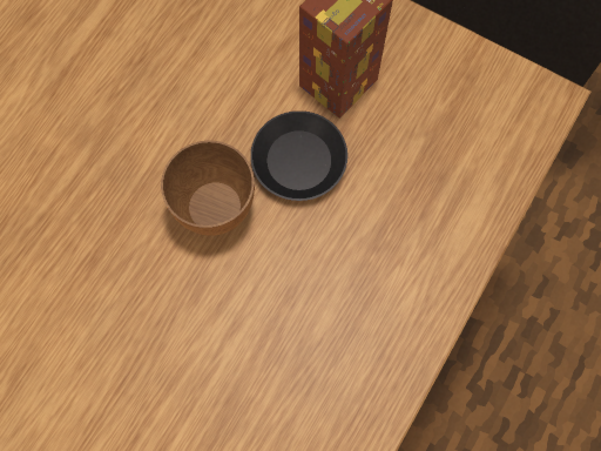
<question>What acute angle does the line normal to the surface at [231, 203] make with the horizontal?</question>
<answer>90°</answer>
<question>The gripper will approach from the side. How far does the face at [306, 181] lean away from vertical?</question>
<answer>89°</answer>
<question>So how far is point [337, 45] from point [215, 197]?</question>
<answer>20.5 cm</answer>
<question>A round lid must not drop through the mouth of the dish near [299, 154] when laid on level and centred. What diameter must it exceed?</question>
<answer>9.6 cm</answer>
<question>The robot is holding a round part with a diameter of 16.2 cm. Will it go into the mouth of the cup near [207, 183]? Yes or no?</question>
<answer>no</answer>
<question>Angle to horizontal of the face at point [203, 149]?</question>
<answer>86°</answer>
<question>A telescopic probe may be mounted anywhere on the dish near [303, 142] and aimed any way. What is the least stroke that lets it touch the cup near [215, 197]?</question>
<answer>1.4 cm</answer>
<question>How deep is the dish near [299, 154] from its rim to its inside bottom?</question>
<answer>1.4 cm</answer>
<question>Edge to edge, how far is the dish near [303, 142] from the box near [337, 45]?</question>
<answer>1.5 cm</answer>
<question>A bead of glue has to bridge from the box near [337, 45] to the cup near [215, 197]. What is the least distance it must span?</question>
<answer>11.7 cm</answer>
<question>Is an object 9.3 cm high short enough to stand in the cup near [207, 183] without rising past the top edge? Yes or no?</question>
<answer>no</answer>
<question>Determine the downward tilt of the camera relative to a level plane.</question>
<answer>72°</answer>
